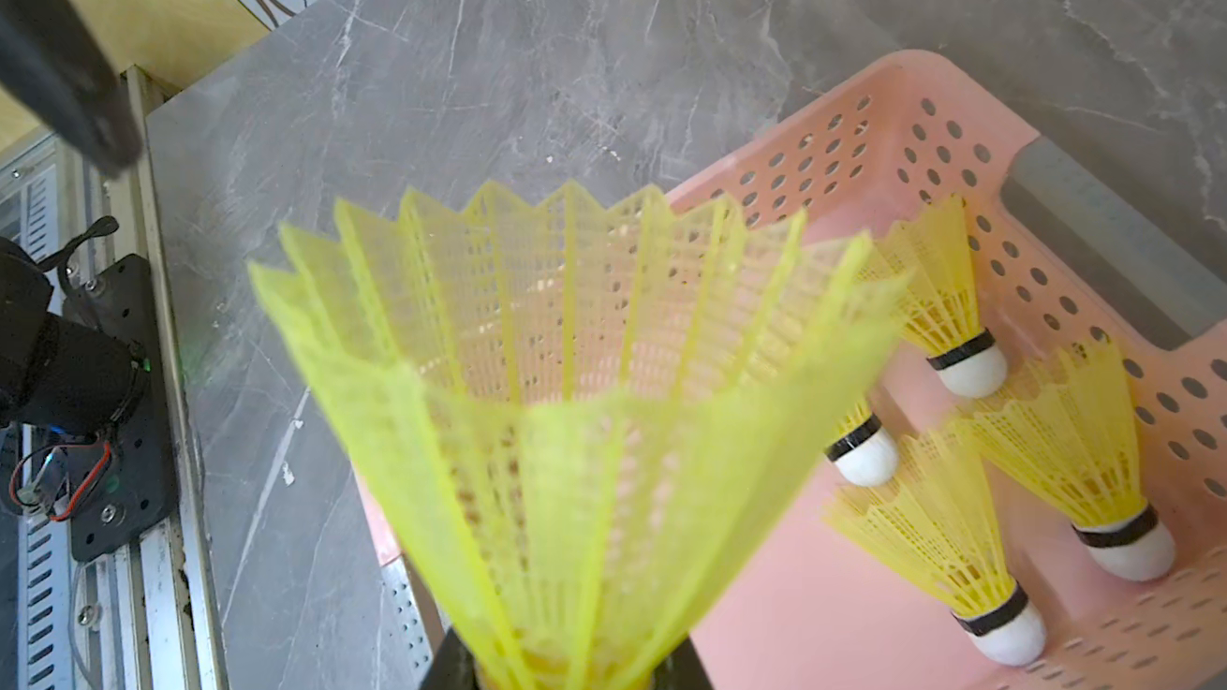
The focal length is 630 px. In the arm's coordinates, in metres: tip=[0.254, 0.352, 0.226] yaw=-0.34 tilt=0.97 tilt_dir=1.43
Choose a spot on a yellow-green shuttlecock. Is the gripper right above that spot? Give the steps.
Yellow-green shuttlecock: at (1053, 431)
Where the gripper would land: (692, 650)
Offset right in the image ≈ 0.147 m
Offset up in the image ≈ 0.072 m
Image right, in the arm's axes = (cos(yaw), sin(yaw)) = (cos(-0.34), sin(-0.34)) = (0.943, -0.333)
Image up, in the arm's axes = (-sin(yaw), cos(yaw)) = (0.333, 0.943)
Move = offset right × image right + offset up × image up = 0.147 × (0.943, -0.333) + 0.072 × (0.333, 0.943) = (0.163, 0.019) m
New position = tip + move = (0.254, 0.352) + (0.163, 0.019) = (0.417, 0.371) m
Distance to move = √(0.163² + 0.019²) = 0.164 m
Lined up (within 0.02 m)? 0.164 ≥ 0.02, so no
